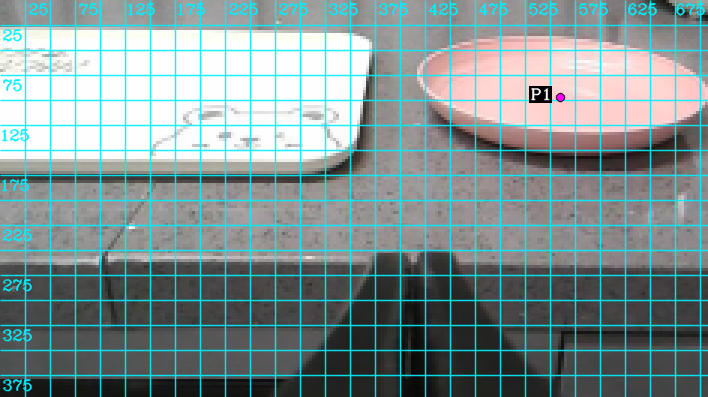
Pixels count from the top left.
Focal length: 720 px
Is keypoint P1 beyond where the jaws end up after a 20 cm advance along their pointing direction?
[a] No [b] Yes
b
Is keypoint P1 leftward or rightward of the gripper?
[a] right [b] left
a
